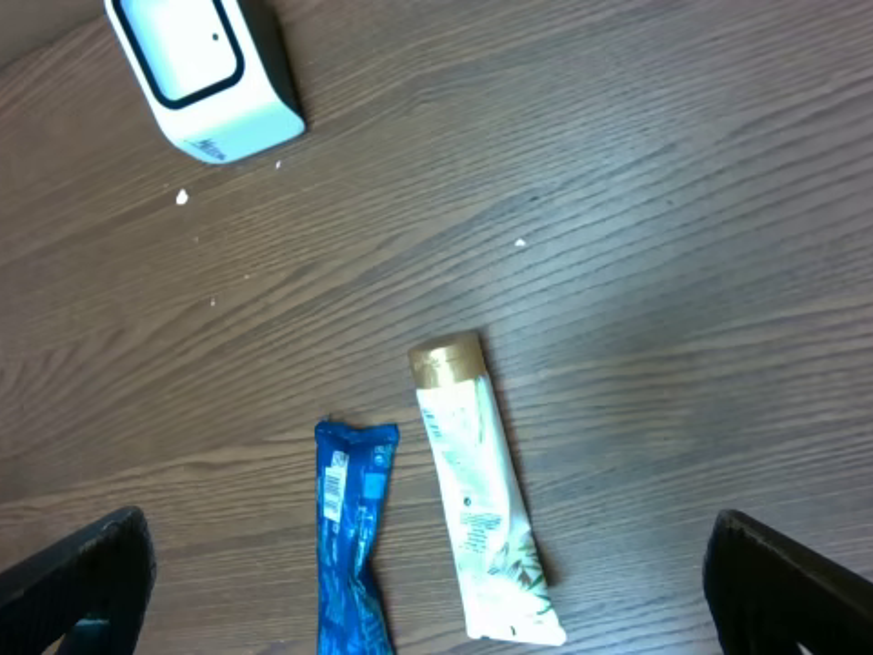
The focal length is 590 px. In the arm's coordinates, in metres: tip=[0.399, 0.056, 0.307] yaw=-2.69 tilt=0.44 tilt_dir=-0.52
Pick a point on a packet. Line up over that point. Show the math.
Packet: pixel (355, 452)
Going straight down, the gripper lands at: (549, 347)
Gap right in the image ≈ -0.137 m
Gap up in the image ≈ -0.081 m
Image right, in the arm's axes = (cos(yaw), sin(yaw)) = (cos(-2.69), sin(-2.69)) = (-0.900, -0.436)
Image up, in the arm's axes = (-sin(yaw), cos(yaw)) = (0.436, -0.900)
Move = gap right * image right + gap up * image up = -0.137 * (-0.900, -0.436) + (-0.081) * (0.436, -0.900) = (0.088, 0.133) m
New position = tip + move = (0.399, 0.056) + (0.088, 0.133) = (0.487, 0.189) m
Distance to move = sqrt(0.088^2 + 0.133^2) = 0.159 m
Lined up before moving (within 0.02 m)? 0.159 >= 0.02, so no
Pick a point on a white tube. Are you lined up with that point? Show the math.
White tube: pixel (510, 612)
Going straight down, the gripper lands at: (549, 347)
Gap right in the image ≈ -0.020 m
Gap up in the image ≈ -0.172 m
Image right, in the arm's axes = (cos(yaw), sin(yaw)) = (cos(-2.69), sin(-2.69)) = (-0.900, -0.436)
Image up, in the arm's axes = (-sin(yaw), cos(yaw)) = (0.436, -0.900)
Move = gap right * image right + gap up * image up = -0.020 * (-0.900, -0.436) + (-0.172) * (0.436, -0.900) = (-0.057, 0.164) m
New position = tip + move = (0.399, 0.056) + (-0.057, 0.164) = (0.342, 0.220) m
Distance to move = sqrt((-0.057)^2 + 0.164^2) = 0.174 m
Lined up (within 0.02 m)? 0.174 >= 0.02, so no
